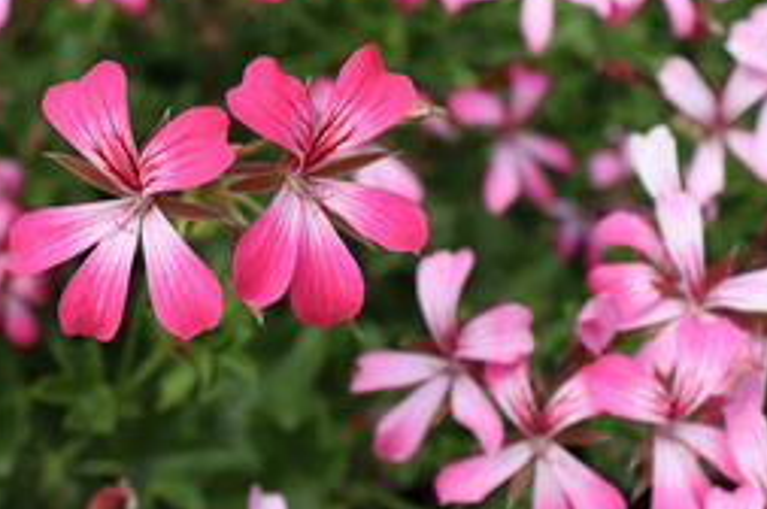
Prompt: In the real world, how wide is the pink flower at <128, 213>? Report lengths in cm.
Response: 3.2 cm

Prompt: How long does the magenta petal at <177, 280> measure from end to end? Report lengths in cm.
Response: 1.9 cm

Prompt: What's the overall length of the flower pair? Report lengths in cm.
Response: 6.2 cm

